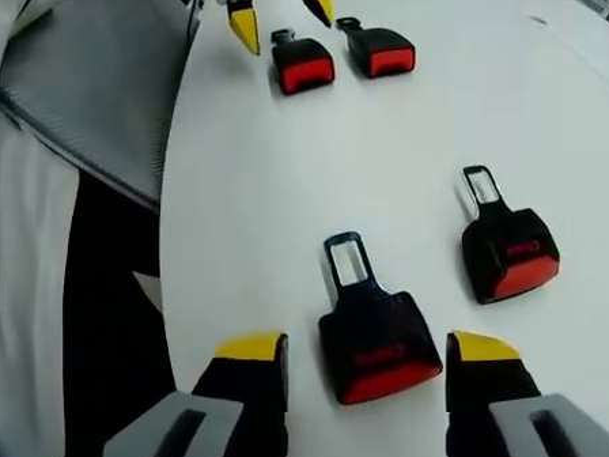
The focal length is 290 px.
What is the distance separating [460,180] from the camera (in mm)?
184

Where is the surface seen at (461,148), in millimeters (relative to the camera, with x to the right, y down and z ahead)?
(123, -63, 198)

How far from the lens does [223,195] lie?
20.8 centimetres

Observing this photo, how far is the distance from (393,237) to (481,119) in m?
0.153

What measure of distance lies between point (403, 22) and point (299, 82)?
0.747 feet

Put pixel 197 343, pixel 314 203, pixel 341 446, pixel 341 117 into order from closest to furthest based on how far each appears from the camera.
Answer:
pixel 341 446
pixel 197 343
pixel 314 203
pixel 341 117

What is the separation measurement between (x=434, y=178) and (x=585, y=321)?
0.509ft

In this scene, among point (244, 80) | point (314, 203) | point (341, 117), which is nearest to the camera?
point (314, 203)

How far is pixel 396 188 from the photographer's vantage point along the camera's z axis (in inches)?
7.44

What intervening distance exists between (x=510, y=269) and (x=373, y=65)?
0.696 feet

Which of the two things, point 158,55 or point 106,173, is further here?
point 158,55

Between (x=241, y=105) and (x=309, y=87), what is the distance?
68mm

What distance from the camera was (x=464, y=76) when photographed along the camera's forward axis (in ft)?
0.809

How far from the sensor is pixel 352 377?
0.113 m

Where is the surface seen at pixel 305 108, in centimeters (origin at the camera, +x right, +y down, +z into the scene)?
(-0.2, -10.7, 24.4)

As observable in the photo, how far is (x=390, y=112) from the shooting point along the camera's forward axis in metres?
0.227

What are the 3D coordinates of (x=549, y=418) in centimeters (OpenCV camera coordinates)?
(5.5, 4.7, 3.8)

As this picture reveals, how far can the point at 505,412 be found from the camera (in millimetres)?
46

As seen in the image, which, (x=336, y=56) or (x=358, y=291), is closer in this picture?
(x=358, y=291)

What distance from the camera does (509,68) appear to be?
253mm

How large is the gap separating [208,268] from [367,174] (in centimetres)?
12.6

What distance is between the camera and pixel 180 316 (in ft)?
0.555

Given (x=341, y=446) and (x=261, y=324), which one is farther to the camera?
(x=261, y=324)
